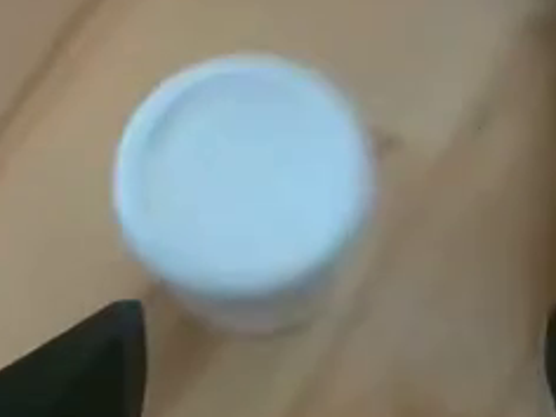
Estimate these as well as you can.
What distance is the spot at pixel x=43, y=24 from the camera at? 20.8 cm.
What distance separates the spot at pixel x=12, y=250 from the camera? 19.1 cm.
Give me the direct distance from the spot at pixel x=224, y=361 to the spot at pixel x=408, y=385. 4.5 cm.
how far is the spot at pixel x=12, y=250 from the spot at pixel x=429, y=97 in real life 11.5 cm.
